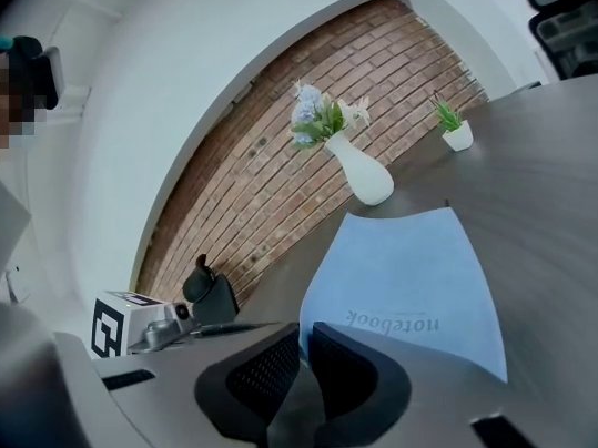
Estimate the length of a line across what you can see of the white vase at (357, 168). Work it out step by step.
Actual span ≈ 7.8 cm
Edges: (347, 179), (370, 156)
Span in pixels = √((370 − 347)² + (179 − 156)²) = 33 px
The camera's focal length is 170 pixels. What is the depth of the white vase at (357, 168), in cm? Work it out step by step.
Depth = focal length × actual span / span in pixels = 170 × 7.8 / 33 = 40.2 cm
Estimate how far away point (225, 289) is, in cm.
60.7
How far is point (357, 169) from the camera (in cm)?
37.1
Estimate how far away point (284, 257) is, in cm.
71.8
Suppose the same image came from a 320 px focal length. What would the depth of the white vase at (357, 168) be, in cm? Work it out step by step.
Depth = focal length × actual span / span in pixels = 320 × 7.8 / 33 = 75.6 cm
